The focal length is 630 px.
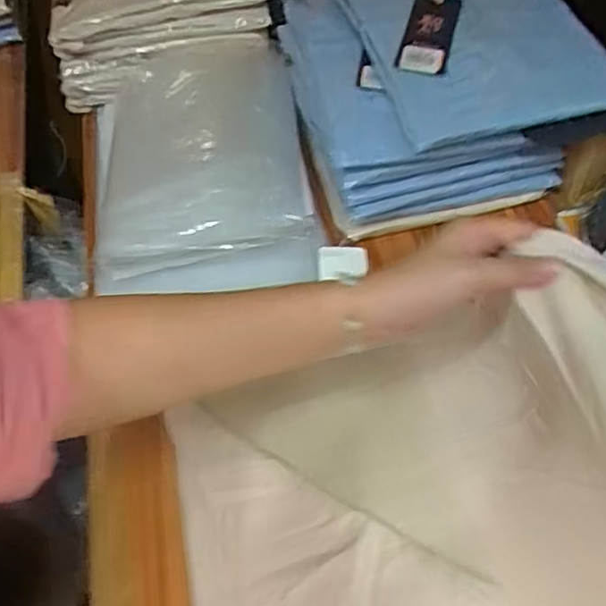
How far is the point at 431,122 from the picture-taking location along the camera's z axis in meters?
0.541

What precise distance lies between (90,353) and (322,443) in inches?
8.59

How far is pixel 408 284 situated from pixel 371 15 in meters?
0.364

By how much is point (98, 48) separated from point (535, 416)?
0.640 m

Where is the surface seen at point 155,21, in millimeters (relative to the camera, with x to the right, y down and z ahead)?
(-172, -329, 747)

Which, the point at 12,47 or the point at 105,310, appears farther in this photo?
the point at 12,47

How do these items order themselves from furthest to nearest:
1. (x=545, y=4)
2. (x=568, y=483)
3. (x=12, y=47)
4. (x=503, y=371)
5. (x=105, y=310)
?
(x=12, y=47), (x=545, y=4), (x=503, y=371), (x=568, y=483), (x=105, y=310)

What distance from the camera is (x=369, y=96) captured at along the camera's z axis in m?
0.576

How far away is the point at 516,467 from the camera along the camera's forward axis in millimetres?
437

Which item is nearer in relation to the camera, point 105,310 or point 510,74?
point 105,310

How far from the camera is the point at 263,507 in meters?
0.461

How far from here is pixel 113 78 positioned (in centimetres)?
77.3

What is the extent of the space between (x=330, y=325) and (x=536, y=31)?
0.403 metres

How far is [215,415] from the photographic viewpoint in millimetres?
522

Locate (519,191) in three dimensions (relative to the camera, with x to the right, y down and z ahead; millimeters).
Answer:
(216, -111, 627)

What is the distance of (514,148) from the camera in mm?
574

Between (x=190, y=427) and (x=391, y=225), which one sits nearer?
(x=190, y=427)

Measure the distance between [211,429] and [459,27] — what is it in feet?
1.422

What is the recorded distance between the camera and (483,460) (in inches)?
18.07

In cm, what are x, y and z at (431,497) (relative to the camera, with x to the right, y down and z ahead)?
(9.4, 14.2, 45.8)

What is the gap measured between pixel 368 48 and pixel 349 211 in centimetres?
15.7

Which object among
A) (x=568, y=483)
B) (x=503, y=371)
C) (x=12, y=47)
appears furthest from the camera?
(x=12, y=47)

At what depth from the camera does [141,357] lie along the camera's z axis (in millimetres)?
355
